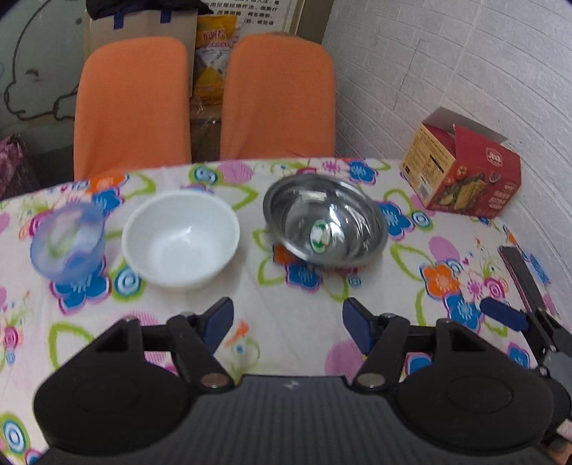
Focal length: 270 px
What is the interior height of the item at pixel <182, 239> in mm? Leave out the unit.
46
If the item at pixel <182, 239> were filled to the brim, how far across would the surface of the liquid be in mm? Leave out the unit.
105
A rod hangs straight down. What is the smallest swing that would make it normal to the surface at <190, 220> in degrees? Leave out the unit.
69
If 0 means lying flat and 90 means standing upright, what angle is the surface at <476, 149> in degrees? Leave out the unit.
48
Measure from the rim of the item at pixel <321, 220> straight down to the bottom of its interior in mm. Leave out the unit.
35
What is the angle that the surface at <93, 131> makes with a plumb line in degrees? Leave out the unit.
19
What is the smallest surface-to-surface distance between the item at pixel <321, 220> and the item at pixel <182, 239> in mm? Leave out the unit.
32
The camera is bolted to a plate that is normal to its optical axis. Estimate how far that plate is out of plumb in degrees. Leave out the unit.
47
